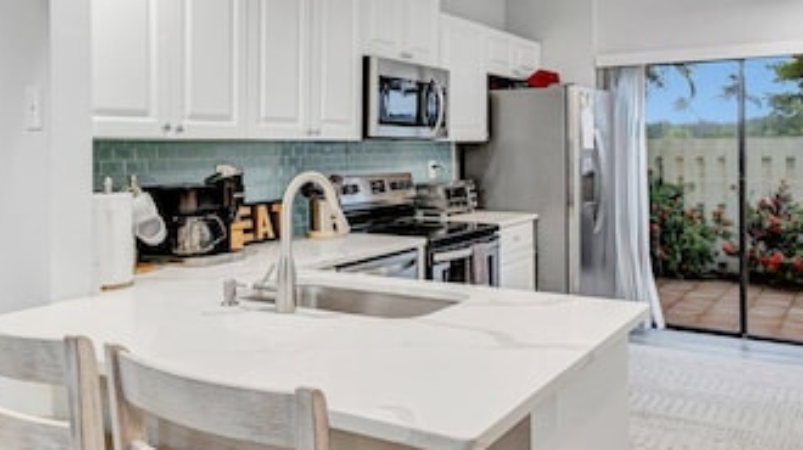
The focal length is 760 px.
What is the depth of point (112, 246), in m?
2.50
